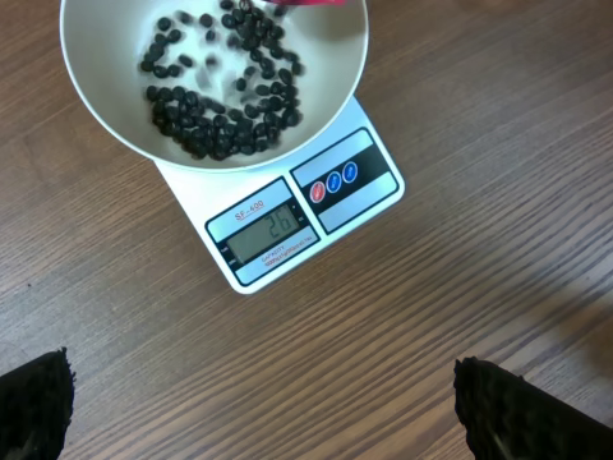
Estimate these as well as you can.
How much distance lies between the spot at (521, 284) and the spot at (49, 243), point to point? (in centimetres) 37.4 centimetres.
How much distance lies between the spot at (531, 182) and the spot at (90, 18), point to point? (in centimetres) 34.7 centimetres.
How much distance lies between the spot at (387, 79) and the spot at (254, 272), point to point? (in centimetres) 19.1 centimetres.
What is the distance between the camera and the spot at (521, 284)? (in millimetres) 350 millimetres.
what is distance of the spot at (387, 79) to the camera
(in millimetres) 346 millimetres.
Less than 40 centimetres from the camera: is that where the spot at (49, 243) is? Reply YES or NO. YES.
